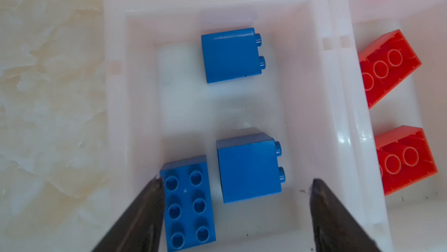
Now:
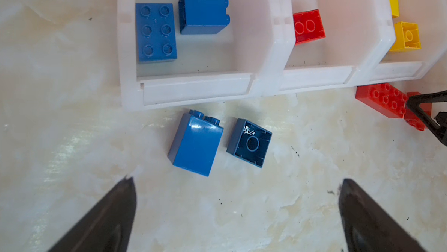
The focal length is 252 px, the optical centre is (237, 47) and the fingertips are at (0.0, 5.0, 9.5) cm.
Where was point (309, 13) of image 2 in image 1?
[408, 137]
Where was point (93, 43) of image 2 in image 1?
[117, 218]
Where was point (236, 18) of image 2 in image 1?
[293, 157]
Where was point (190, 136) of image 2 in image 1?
out of view
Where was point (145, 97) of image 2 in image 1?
out of view
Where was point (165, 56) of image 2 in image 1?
[200, 243]
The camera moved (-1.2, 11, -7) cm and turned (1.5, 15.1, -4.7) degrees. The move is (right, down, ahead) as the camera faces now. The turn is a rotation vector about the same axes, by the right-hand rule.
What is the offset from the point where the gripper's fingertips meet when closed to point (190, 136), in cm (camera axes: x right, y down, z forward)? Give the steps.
Match in image 1: out of view, so can't triangulate
Estimated depth ~ 20.4 cm
Right of the camera ~ -3.8 cm
Down from the camera ~ 6.7 cm
Offset = (right, down, depth) - fingertips = (-3.8, 6.7, 20.4) - (0.0, 5.0, 9.5) = (-3.8, 1.7, 10.9) cm
If I closed now, would that point be between the fingertips? no
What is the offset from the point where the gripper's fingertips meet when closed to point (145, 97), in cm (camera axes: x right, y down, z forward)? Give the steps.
Match in image 1: out of view, so can't triangulate
Estimated depth ~ 19.1 cm
Right of the camera ~ -7.0 cm
Down from the camera ~ 3.5 cm
Offset = (right, down, depth) - fingertips = (-7.0, 3.5, 19.1) - (0.0, 5.0, 9.5) = (-7.0, -1.5, 9.6) cm
If I closed now, would that point be between the fingertips? no
